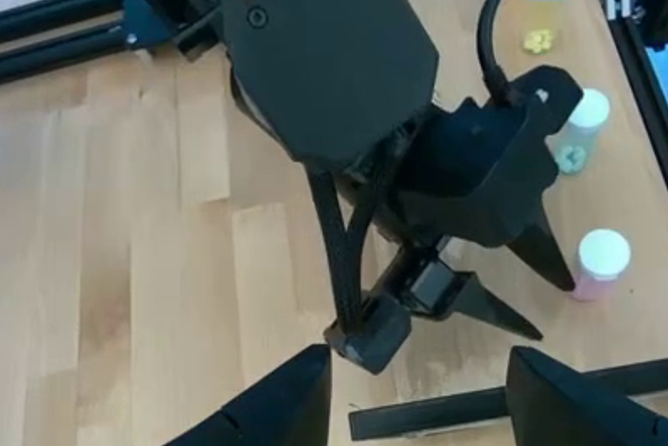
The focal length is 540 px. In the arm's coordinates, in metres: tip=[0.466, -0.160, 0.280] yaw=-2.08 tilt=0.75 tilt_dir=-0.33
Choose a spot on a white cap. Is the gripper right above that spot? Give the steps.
White cap: pixel (603, 248)
Where the gripper would land: (444, 433)
Offset right in the picture ≈ 0.087 m
Offset up in the picture ≈ 0.101 m
Picture right, in the arm's axes = (cos(yaw), sin(yaw)) = (cos(-2.08), sin(-2.08)) = (-0.487, -0.873)
Picture up, in the arm's axes = (-sin(yaw), cos(yaw)) = (0.873, -0.487)
Move = offset right × picture right + offset up × picture up = 0.087 × (-0.487, -0.873) + 0.101 × (0.873, -0.487) = (0.046, -0.125) m
Goal = tip + move = (0.466, -0.160) + (0.046, -0.125) = (0.512, -0.285) m
Distance to move = √(0.046² + (-0.125)²) = 0.133 m
Lined up (within 0.02 m)? 0.133 ≥ 0.02, so no
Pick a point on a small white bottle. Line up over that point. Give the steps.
Small white bottle: pixel (573, 142)
Where the gripper would land: (444, 433)
Offset right in the picture ≈ 0.086 m
Offset up in the picture ≈ 0.184 m
Picture right, in the arm's axes = (cos(yaw), sin(yaw)) = (cos(-2.08), sin(-2.08)) = (-0.487, -0.873)
Picture up, in the arm's axes = (-sin(yaw), cos(yaw)) = (0.873, -0.487)
Move = offset right × picture right + offset up × picture up = 0.086 × (-0.487, -0.873) + 0.184 × (0.873, -0.487) = (0.119, -0.165) m
Goal = tip + move = (0.466, -0.160) + (0.119, -0.165) = (0.585, -0.325) m
Distance to move = √(0.119² + (-0.165)²) = 0.203 m
Lined up already (within 0.02 m)? 0.203 ≥ 0.02, so no
